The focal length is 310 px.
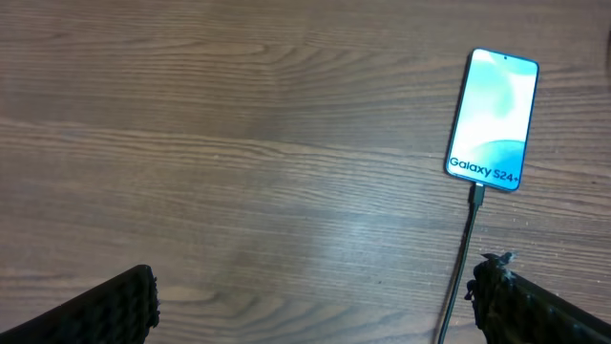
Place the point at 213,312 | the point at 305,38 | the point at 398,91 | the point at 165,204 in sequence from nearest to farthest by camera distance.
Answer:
1. the point at 213,312
2. the point at 165,204
3. the point at 398,91
4. the point at 305,38

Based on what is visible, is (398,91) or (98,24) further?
(98,24)

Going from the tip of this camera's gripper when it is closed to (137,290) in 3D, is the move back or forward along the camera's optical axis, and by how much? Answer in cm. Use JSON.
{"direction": "back", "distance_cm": 2.0}

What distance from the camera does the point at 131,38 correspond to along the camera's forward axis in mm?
387

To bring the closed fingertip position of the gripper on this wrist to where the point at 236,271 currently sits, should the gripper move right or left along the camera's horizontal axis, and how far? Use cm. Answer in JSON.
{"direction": "left", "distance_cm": 6.9}

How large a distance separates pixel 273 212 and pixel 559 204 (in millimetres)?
296

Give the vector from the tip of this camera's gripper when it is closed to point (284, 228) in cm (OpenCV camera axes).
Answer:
(-2.1, 2.4, 22.5)

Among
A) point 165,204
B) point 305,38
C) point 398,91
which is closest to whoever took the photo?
point 165,204

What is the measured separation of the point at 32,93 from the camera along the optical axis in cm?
37.2

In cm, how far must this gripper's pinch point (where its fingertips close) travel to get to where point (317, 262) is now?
22.3

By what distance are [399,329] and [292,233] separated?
13.6 cm

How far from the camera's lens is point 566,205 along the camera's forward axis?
31.5cm

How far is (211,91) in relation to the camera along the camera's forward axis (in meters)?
0.36

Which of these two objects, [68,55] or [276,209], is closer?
[276,209]

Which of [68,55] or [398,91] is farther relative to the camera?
[68,55]

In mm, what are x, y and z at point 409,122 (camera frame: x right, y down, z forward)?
(114, -55, 345)

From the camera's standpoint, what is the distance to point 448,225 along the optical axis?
31.5 cm

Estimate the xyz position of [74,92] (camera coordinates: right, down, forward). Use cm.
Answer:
(-27.9, -9.7, 37.0)

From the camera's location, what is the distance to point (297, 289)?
0.30 metres

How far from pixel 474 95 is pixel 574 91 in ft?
0.38

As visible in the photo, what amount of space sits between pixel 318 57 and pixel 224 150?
15.6 cm

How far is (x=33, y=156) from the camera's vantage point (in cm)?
35.0

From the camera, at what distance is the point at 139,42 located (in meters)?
0.39

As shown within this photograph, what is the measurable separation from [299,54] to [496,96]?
0.23 m

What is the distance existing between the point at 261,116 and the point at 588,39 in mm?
394

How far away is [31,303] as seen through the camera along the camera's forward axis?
1.018 ft

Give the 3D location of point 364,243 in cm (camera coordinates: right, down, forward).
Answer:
(5.8, 7.1, 31.4)
